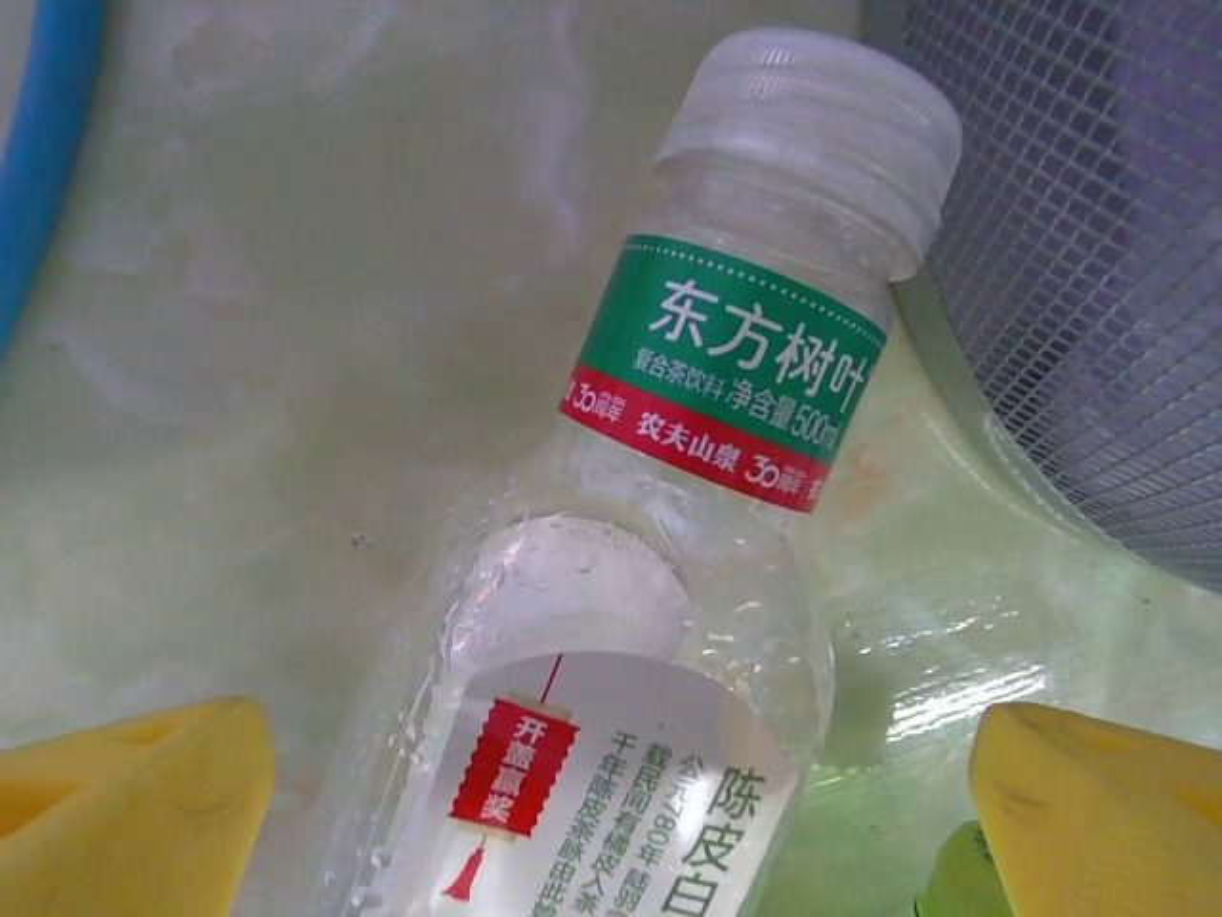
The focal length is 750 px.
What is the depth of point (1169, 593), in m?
0.168
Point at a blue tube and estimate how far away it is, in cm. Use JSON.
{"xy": [65, 37], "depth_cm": 11.5}
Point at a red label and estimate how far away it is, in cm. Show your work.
Pixel: (659, 428)
Opposite edges: (567, 391), (818, 493)
Size in the image = sqrt((818 - 567)**2 + (493 - 391)**2) = 271 px
Actual size ~ 3.7 cm
Distance = focal length * actual size / size in the image = 750 * 3.7 / 271 = 10.2 cm
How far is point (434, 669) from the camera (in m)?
0.090
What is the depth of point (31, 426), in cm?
13.0
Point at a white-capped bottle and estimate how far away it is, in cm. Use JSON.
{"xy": [592, 721], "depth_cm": 8.9}
